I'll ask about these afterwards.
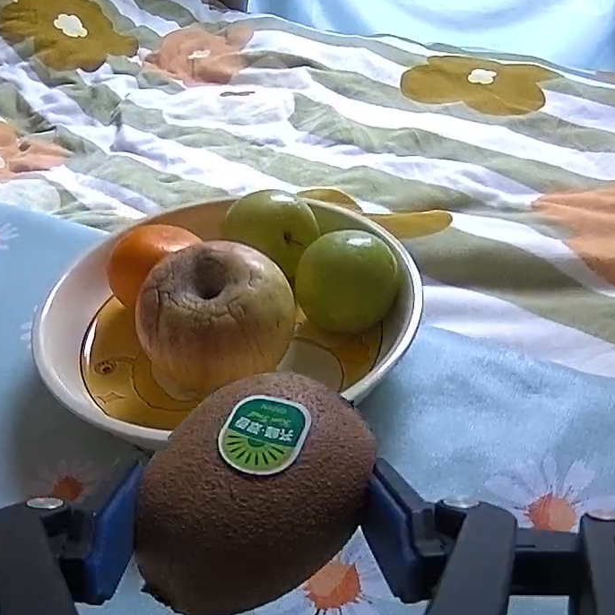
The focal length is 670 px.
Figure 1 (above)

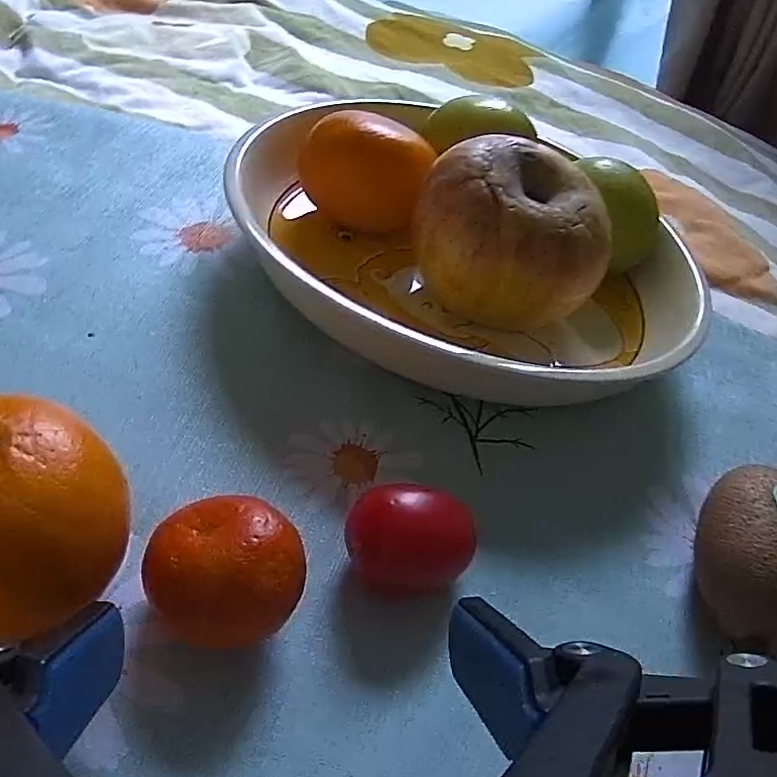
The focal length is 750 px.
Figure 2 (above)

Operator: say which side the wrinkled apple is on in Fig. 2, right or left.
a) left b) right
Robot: b
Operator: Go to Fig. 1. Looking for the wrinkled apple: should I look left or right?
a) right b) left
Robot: b
